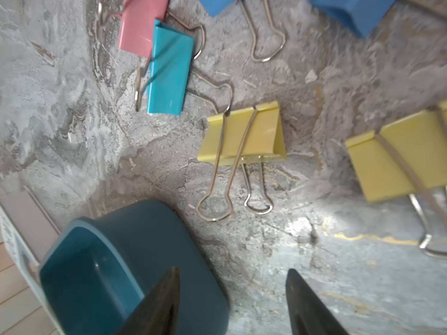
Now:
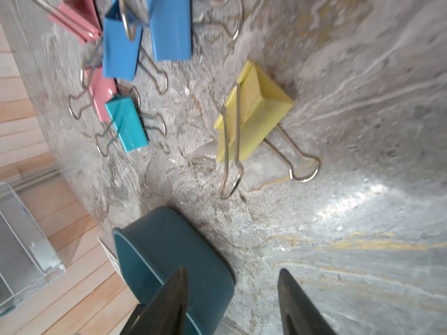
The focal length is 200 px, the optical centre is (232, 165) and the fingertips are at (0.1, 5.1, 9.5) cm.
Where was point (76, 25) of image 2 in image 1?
out of view
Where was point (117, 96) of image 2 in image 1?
[165, 26]
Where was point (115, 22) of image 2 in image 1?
out of view
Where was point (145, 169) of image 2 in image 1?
[146, 143]
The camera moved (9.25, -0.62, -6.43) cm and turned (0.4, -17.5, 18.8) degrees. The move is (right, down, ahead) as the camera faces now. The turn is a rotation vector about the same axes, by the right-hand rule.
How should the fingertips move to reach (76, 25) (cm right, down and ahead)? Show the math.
Same point in image 1: out of view, so can't triangulate
Depth by eye ≈ 18.3 cm
Right of the camera ≈ -14.3 cm
Down from the camera ≈ -12.1 cm
Offset = (right, down, depth) - fingertips = (-14.3, -12.1, 18.3) - (0.1, 5.1, 9.5) = (-14.4, -17.2, 8.8) cm
If I closed now, would that point be between the fingertips? no
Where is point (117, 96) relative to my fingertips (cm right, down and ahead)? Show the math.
Same point in image 1: (165, 26)
Lens distortion: small
With the camera's turn undone = (165, 26) rotated by (-0.4, 17.5, -18.8) degrees = (191, 56)
Disparity in x = 191 - 117 = 74 px
Pixels from centre = 191 - 232 = -41 px
Depth = (focal length * move right - pixels from centre * move ahead) / disparity = (200 * 9.25 - (-41) * (-6.43)) / 74 = (1850 - 263.63) / 74 = 1586.37 / 74 = 21.4 cm
Right of the camera ≈ -12.4 cm
Down from the camera ≈ -6.9 cm
Offset = (right, down, depth) - fingertips = (-12.4, -6.9, 21.4) - (0.1, 5.1, 9.5) = (-12.5, -12.0, 11.9) cm
If I closed now, would that point be between the fingertips? no
